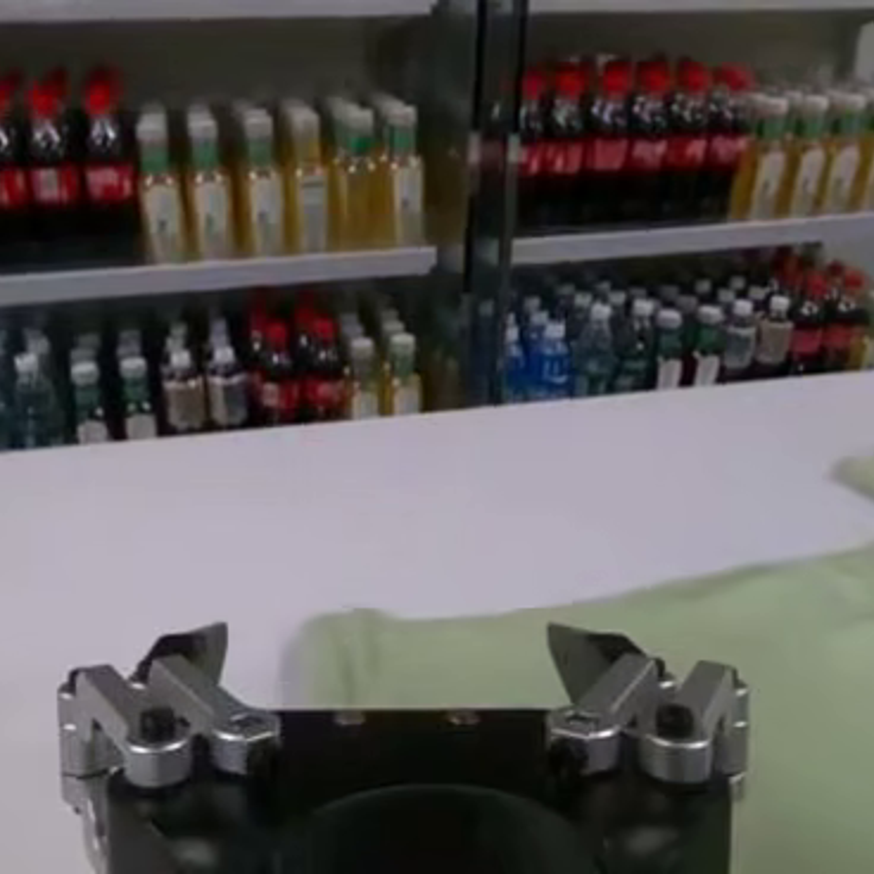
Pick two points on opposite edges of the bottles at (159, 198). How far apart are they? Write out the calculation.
True size ~ 22.1 cm
Opposite edges: (152, 105), (165, 261)
Apparent size = sqrt((165 - 152)**2 + (261 - 105)**2) = 157 px
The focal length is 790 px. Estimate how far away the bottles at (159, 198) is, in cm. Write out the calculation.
Depth = focal length * true size / apparent size = 790 * 22.1 / 157 = 111.2 cm
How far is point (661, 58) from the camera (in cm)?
147.2
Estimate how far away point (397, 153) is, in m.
1.161
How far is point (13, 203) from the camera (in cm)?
106.5
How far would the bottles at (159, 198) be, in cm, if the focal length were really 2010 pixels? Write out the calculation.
Depth = focal length * true size / apparent size = 2010 * 22.1 / 157 = 282.9 cm
